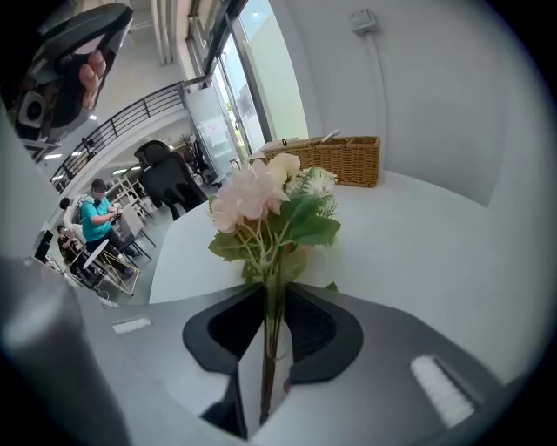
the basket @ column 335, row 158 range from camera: 10 inches.
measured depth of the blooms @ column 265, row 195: 4 inches.
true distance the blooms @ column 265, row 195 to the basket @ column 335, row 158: 9 inches.
